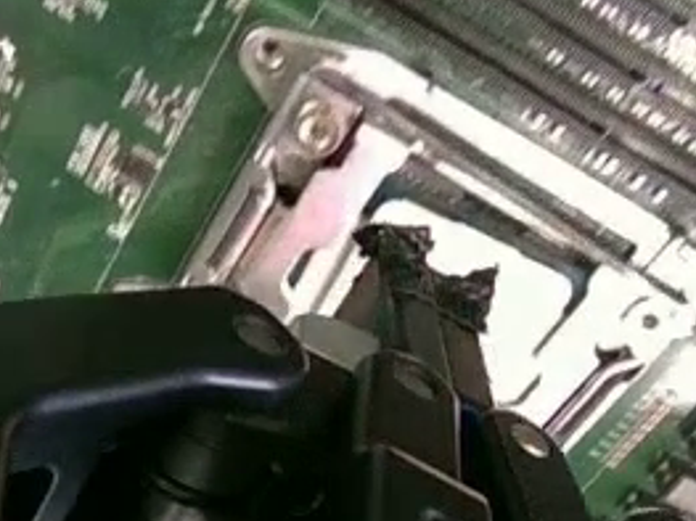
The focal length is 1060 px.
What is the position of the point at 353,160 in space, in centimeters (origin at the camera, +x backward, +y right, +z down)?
(-17.8, 0.1, -1.6)

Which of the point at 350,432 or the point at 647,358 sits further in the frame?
the point at 647,358

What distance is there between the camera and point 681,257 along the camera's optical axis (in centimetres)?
19.0

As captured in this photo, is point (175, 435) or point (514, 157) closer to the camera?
point (175, 435)

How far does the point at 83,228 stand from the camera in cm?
19.4

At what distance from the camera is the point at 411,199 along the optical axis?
0.180 metres

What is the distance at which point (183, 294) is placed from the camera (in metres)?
0.113

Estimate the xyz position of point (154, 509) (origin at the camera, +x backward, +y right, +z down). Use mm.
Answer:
(-105, -20, 25)

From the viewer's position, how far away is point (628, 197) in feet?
0.608

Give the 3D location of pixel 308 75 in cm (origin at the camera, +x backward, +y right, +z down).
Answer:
(-17.4, -0.6, -3.0)

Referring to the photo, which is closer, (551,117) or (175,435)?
(175,435)

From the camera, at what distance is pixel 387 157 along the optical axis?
0.177 meters

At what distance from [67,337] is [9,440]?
17 millimetres

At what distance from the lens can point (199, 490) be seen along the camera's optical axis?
0.346 ft

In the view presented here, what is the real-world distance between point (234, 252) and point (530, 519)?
0.095 metres

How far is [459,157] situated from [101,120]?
62mm

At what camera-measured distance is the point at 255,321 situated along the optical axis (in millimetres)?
116

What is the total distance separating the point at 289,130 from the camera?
178 millimetres

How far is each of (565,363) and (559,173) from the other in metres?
0.036

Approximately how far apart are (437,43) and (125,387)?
0.098 metres

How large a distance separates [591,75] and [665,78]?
0.012m
